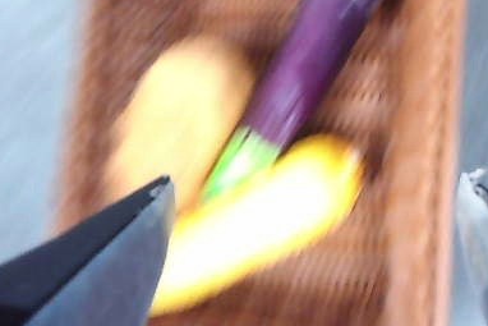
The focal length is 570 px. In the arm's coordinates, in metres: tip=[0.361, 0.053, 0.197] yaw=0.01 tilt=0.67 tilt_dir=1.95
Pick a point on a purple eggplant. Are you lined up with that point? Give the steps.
Purple eggplant: pixel (330, 23)
Spot straight below the gripper: (407, 208)
Error right in the picture ≈ -0.031 m
Error up in the picture ≈ 0.084 m
Picture right, in the arm's axes = (cos(yaw), sin(yaw)) = (cos(0.01), sin(0.01)) = (1.000, 0.010)
Picture up, in the arm's axes = (-sin(yaw), cos(yaw)) = (-0.010, 1.000)
Move = error right · picture right + error up · picture up = -0.031 · (1.000, 0.010) + 0.084 · (-0.010, 1.000) = (-0.032, 0.084) m
Goal = tip + move = (0.361, 0.053) + (-0.032, 0.084) = (0.329, 0.137) m
Distance to move = √((-0.032)² + 0.084²) = 0.090 m
Lined up (within 0.02 m)? 0.090 ≥ 0.02, so no
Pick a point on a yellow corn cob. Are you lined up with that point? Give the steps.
Yellow corn cob: pixel (253, 221)
Spot straight below the gripper: (407, 208)
Error right in the picture ≈ -0.071 m
Error up in the picture ≈ -0.007 m
Picture right, in the arm's axes = (cos(yaw), sin(yaw)) = (cos(0.01), sin(0.01)) = (1.000, 0.010)
Picture up, in the arm's axes = (-sin(yaw), cos(yaw)) = (-0.010, 1.000)
Move = error right · picture right + error up · picture up = -0.071 · (1.000, 0.010) + (-0.007) · (-0.010, 1.000) = (-0.071, -0.008) m
Goal = tip + move = (0.361, 0.053) + (-0.071, -0.008) = (0.290, 0.045) m
Distance to move = √((-0.071)² + (-0.008)²) = 0.071 m
Lined up (within 0.02 m)? 0.071 ≥ 0.02, so no
